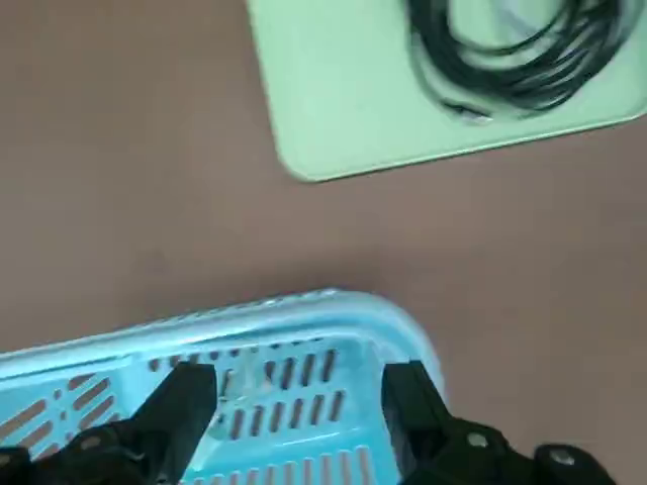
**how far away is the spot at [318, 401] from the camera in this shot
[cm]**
Looks like 42.1 cm.

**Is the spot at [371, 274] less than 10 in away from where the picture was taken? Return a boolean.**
false

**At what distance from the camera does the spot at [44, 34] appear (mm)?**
Maybe 368 mm.

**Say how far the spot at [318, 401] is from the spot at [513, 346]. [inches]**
I get 8.6 in.

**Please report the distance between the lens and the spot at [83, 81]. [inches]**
It's roughly 14.7 in from the lens.

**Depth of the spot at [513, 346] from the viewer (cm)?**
Approximately 41.9 cm.

